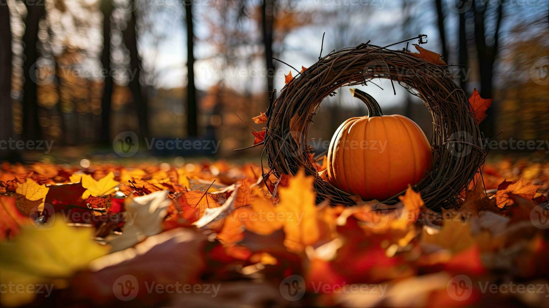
<question>Let me know the depth of the grapevine wreath near [362, 71].
1: 198.8 cm 2: 333.2 cm 3: 118.6 cm 4: 70.8 cm</question>
<answer>4</answer>
<question>is the grapevine wreath near [362, 71] thinner than 30 cm across
1: No 2: Yes</question>
<answer>1</answer>
<question>Need to know the nearer one: the pumpkin near [378, 153] or the maple leaf near [299, 213].
1: the maple leaf 2: the pumpkin</question>
<answer>1</answer>
<question>In the real world, how wide is the pumpkin near [378, 153]?
1: 10.2 cm 2: 44.6 cm 3: 4.9 cm 4: 21.4 cm</question>
<answer>4</answer>
